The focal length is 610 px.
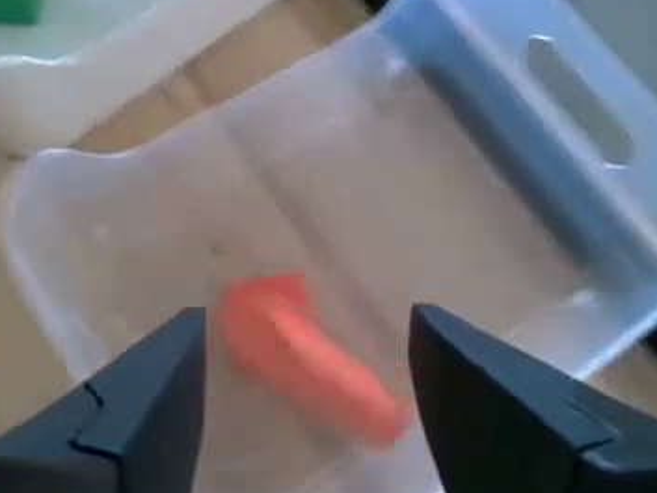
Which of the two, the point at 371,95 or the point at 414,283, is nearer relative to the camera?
the point at 414,283

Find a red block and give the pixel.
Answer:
(306, 354)

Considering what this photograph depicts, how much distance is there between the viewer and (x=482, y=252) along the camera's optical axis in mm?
277

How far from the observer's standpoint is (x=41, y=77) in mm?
196

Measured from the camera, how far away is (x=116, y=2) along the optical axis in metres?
0.276

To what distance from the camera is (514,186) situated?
0.946 feet

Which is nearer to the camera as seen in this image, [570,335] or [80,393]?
[80,393]

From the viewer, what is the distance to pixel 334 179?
0.273m

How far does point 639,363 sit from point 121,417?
0.261m

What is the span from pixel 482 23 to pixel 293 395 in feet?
0.564

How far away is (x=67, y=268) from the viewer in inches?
9.35

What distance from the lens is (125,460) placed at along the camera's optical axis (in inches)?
2.33

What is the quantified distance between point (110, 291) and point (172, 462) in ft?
0.570

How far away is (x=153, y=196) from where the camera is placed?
10.00 inches

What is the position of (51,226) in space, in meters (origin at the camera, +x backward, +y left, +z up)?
(-0.241, 0.117, 0.008)

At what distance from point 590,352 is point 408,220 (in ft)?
0.310

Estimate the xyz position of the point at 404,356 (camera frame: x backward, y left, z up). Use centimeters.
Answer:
(-25.5, -3.0, -4.5)

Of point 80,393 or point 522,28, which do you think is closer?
point 80,393
